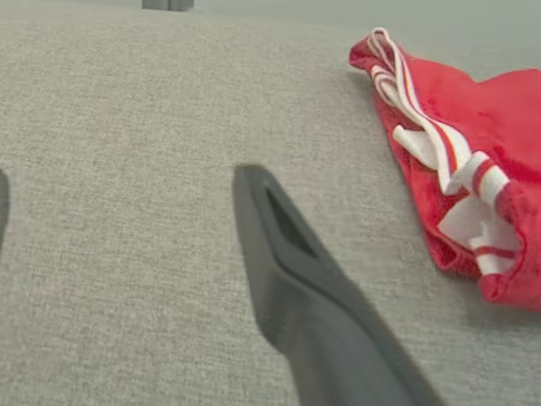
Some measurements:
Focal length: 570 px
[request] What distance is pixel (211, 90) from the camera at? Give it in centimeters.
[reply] Roughly 33.7 centimeters from the viewpoint.
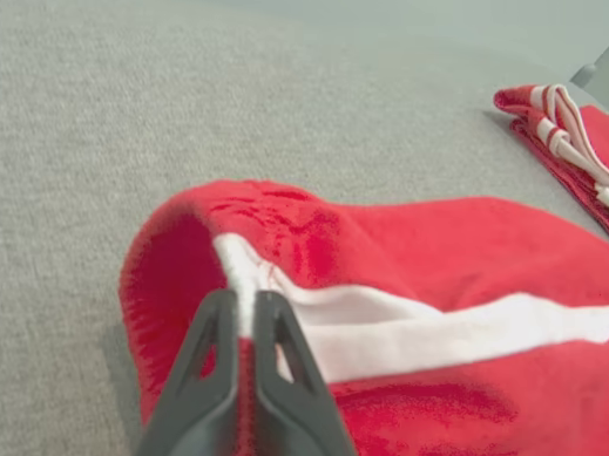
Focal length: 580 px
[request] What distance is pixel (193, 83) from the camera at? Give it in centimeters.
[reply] Roughly 27.0 centimeters from the viewpoint.
